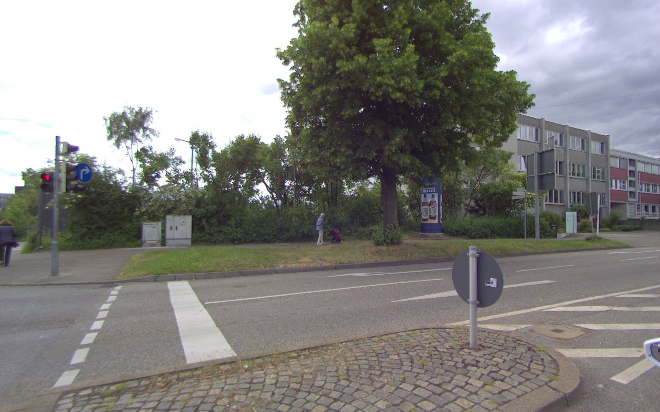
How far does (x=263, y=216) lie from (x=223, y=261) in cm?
867

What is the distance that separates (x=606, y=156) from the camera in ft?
156

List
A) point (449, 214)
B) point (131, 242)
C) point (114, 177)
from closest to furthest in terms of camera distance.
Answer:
point (131, 242), point (114, 177), point (449, 214)

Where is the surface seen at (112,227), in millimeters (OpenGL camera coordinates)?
(-10068, -827, -15479)

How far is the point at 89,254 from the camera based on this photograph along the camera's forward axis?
11.2 metres

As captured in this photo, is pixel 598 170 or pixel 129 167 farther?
pixel 598 170

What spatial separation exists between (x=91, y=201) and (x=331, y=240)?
429 inches

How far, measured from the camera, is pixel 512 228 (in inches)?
922

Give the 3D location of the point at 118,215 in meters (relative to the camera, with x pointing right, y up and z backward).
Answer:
(-9.99, -0.33, -15.81)

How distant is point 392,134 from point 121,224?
42.7 ft

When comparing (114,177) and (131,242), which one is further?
(114,177)

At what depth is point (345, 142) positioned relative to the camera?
484 inches

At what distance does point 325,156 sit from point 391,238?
4.52 meters

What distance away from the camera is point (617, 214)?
50.1 meters

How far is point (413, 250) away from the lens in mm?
13055

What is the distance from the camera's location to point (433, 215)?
2194 centimetres

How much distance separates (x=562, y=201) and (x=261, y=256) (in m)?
41.5

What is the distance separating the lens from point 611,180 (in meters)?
47.8

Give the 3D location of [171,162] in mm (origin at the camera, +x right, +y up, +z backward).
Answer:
(-8664, 2395, -18141)

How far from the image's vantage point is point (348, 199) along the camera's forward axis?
22.6m

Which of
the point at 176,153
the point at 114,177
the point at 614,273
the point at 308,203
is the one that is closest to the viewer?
the point at 614,273

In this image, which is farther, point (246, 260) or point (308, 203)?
point (308, 203)

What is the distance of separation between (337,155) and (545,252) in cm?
936
